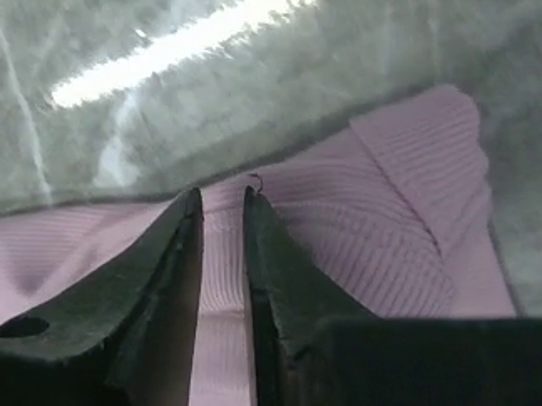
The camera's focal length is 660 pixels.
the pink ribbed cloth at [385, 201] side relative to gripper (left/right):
Right
